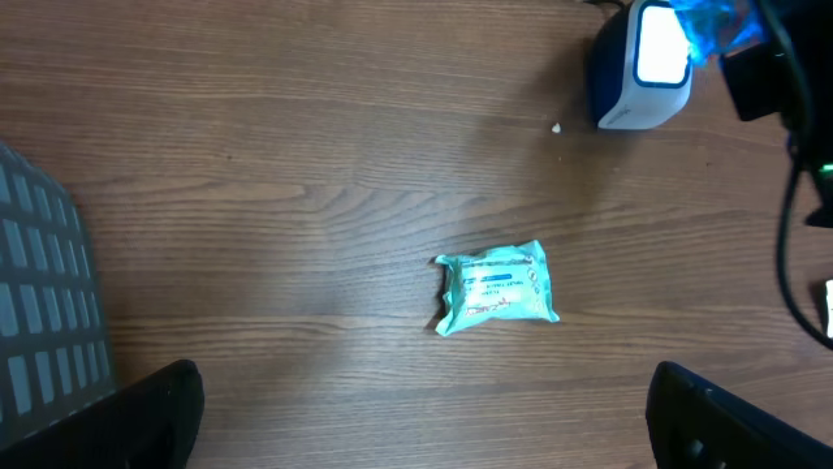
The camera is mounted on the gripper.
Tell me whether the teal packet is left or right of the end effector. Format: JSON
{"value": "right"}

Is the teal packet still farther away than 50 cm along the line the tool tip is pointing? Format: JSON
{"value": false}

